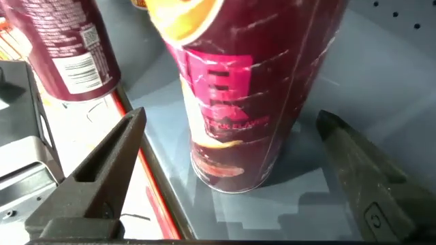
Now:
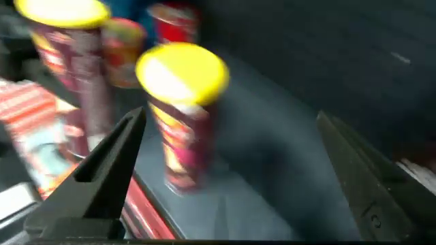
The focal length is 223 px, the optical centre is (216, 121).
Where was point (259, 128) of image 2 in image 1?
[384, 82]
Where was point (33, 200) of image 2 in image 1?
[38, 160]
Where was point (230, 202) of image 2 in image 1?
[321, 223]
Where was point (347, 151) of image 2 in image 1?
on the gripper
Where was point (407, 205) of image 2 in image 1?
on the gripper
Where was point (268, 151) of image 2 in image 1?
[403, 127]
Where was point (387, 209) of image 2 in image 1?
on the gripper
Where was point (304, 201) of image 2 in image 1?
out of view
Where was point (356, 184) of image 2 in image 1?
on the gripper
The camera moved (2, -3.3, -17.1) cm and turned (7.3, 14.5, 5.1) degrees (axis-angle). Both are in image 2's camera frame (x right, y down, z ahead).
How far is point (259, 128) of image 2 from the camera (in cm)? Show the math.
In image 1: (384, 82)
Lens distortion: small
Corrected for the turn = (384, 82) rotated by (-7.3, -14.5, -5.1) degrees = (304, 104)
Parallax in x = 304 − 259 = 45 px
Pixels from centre = 304 − 216 = 88 px
Depth = (focal length × move right − pixels from centre × move ahead) ÷ parallax = (223 × 2 − 88 × (-17.1)) ÷ 45 = (446 − (-1504.8)) ÷ 45 = 1950.8 ÷ 45 = 43.4 cm
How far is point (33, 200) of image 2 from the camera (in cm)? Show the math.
In image 1: (38, 160)
Lens distortion: small
Corrected for the turn = (38, 160) rotated by (-7.3, -14.5, -5.1) degrees = (-85, 232)
Parallax in x = -85 − 33 = -118 px
Pixels from centre = -85 − 216 = -301 px
Depth = (focal length × move right − pixels from centre × move ahead) ÷ parallax = (223 × 2 − (-301) × (-17.1)) ÷ (-118) = (446 − 5147.1) ÷ (-118) = -4701.1 ÷ (-118) = 39.8 cm
